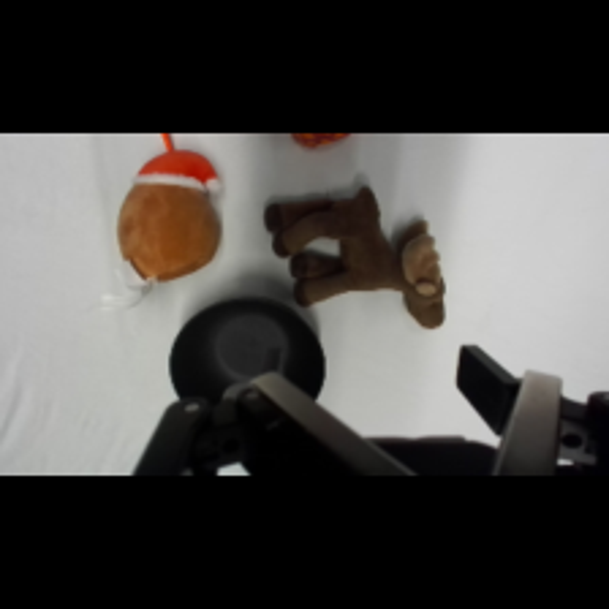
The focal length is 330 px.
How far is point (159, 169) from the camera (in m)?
0.314
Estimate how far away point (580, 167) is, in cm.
39.1
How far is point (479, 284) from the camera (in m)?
0.429
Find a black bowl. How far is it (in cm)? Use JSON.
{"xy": [248, 346], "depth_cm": 42.5}
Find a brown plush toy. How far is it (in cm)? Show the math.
Location: (360, 259)
Edge pixels: (272, 234), (438, 264)
Size in the image = √((438 − 272)² + (264 − 234)²) = 169 px
True size ≈ 18.4 cm
Distance from the camera = focal length × true size ÷ size in the image = 330 × 18.4 ÷ 169 = 35.9 cm
